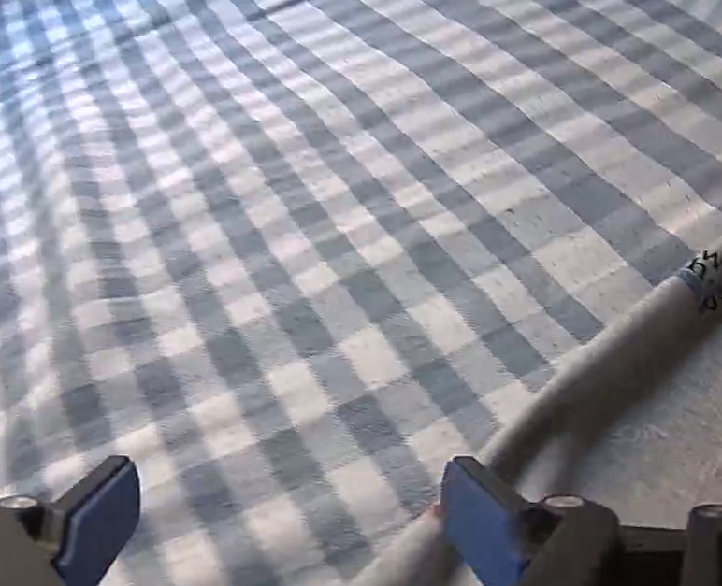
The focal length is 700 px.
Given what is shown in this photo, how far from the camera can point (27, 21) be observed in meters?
0.499

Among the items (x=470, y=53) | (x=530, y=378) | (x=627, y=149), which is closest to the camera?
(x=530, y=378)

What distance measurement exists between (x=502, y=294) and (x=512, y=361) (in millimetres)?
31

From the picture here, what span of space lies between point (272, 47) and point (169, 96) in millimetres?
75

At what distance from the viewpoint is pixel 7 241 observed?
317mm

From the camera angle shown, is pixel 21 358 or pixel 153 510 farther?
pixel 21 358

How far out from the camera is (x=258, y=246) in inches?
11.80

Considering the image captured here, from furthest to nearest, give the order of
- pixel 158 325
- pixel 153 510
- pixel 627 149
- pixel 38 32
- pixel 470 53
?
pixel 38 32 → pixel 470 53 → pixel 627 149 → pixel 158 325 → pixel 153 510

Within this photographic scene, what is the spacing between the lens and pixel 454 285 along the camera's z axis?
0.905 ft

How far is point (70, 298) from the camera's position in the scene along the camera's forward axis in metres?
0.285

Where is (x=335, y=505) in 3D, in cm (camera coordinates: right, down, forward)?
(-0.8, 6.9, 21.9)

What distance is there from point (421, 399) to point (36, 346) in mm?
161

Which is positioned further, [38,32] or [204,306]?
[38,32]

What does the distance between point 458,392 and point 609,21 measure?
0.984 feet

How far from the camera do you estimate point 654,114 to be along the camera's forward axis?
13.44 inches

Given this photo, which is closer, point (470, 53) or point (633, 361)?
point (633, 361)

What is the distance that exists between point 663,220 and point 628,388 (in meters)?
0.098

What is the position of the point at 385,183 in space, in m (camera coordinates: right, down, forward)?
(0.012, -0.051, 0.320)

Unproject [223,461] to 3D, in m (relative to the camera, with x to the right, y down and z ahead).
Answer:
(-0.047, 0.058, 0.231)

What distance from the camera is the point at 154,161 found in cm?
34.8

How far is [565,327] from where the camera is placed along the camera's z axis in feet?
0.845

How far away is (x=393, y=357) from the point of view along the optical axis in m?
0.256

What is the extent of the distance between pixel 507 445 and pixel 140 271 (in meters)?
0.174
